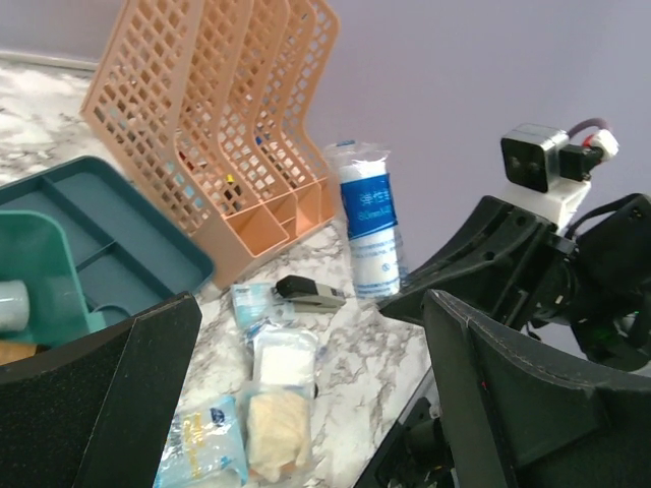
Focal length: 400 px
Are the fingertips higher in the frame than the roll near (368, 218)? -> No.
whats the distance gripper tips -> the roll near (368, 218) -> 10.3 cm in a straight line.
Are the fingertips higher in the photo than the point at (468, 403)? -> Yes.
